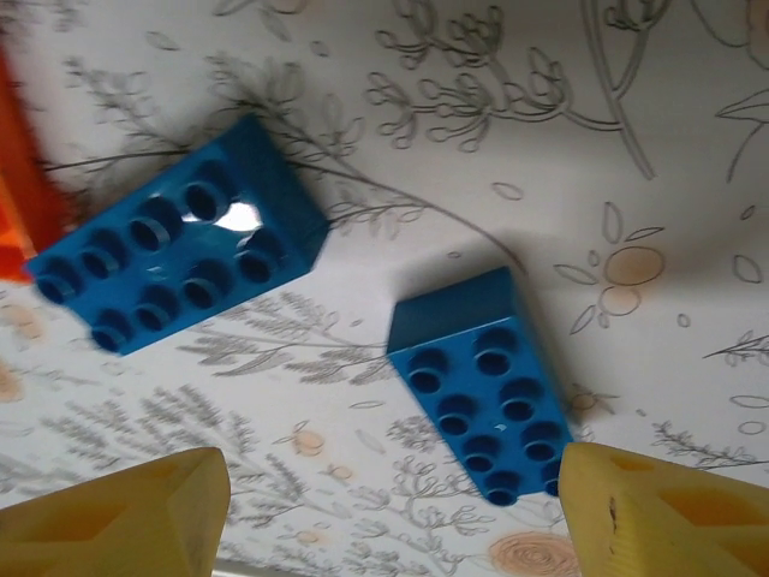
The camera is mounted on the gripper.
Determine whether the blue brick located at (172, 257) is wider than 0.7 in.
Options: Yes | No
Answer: Yes
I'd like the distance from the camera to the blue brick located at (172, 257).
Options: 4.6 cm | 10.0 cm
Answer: 10.0 cm
